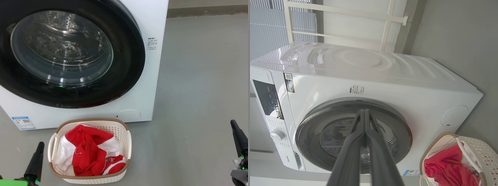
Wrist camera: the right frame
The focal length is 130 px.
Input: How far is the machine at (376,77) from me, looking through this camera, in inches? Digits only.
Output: 16.2
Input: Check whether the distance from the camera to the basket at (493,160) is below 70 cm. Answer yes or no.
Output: Yes.
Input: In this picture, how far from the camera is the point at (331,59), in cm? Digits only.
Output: 49.8
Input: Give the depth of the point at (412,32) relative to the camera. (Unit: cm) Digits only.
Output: 109.3
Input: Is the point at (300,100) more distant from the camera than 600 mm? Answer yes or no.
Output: No.
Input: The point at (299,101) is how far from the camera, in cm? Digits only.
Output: 40.6
